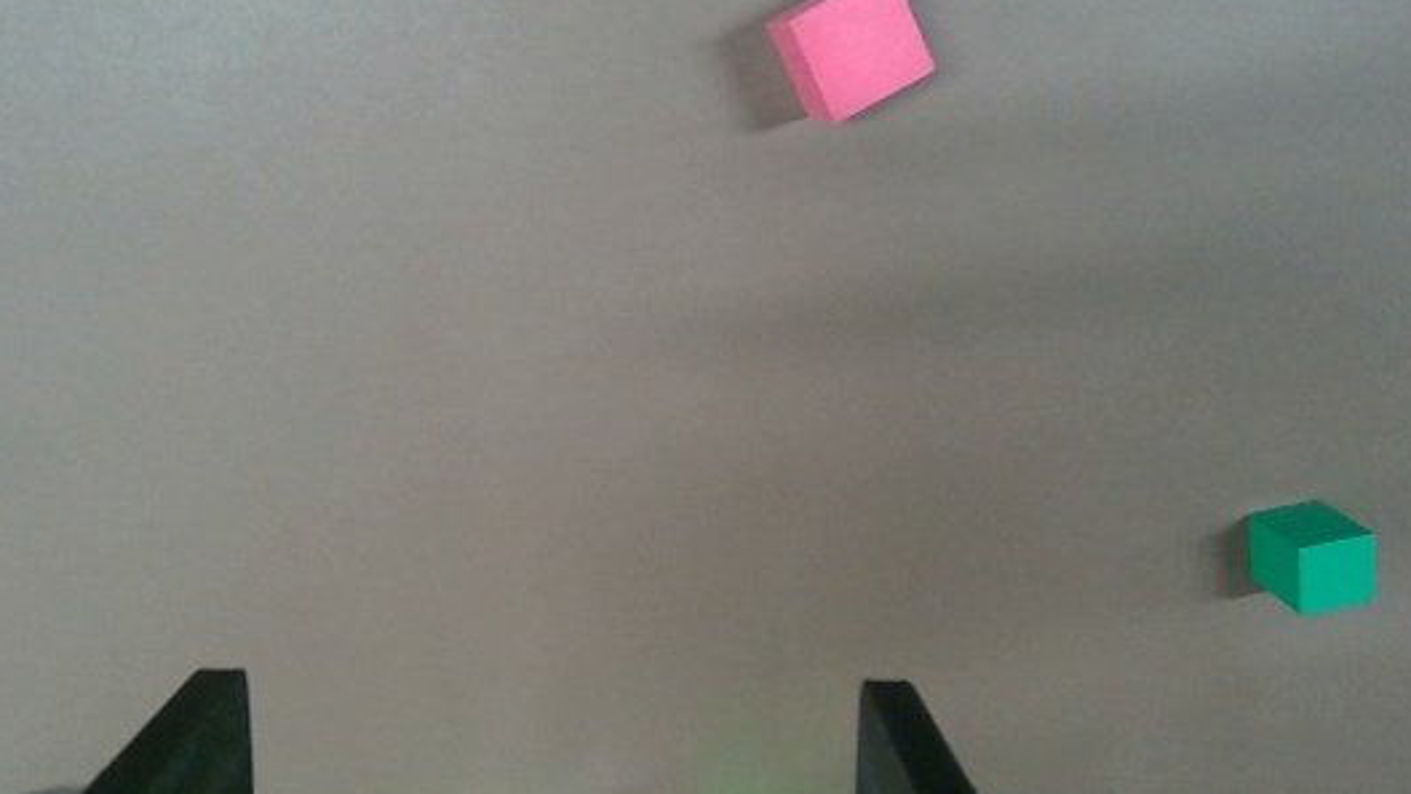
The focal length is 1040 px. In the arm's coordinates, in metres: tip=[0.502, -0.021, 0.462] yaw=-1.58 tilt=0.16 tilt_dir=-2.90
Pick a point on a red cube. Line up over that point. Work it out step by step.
Red cube: pixel (853, 41)
Where the gripper would land: (571, 262)
Gap right in the picture ≈ 0.150 m
Gap up in the picture ≈ 0.121 m
Picture right, in the arm's axes = (cos(yaw), sin(yaw)) = (cos(-1.58), sin(-1.58)) = (-0.009, -1.000)
Picture up, in the arm's axes = (-sin(yaw), cos(yaw)) = (1.000, -0.009)
Move = gap right × picture right + gap up × picture up = 0.150 × (-0.009, -1.000) + 0.121 × (1.000, -0.009) = (0.120, -0.151) m
Goal = tip + move = (0.502, -0.021) + (0.120, -0.151) = (0.622, -0.172) m
Length of the move = √(0.120² + (-0.151)²) = 0.193 m
Lined up before the move (within 0.02 m)? 0.193 ≥ 0.02, so no
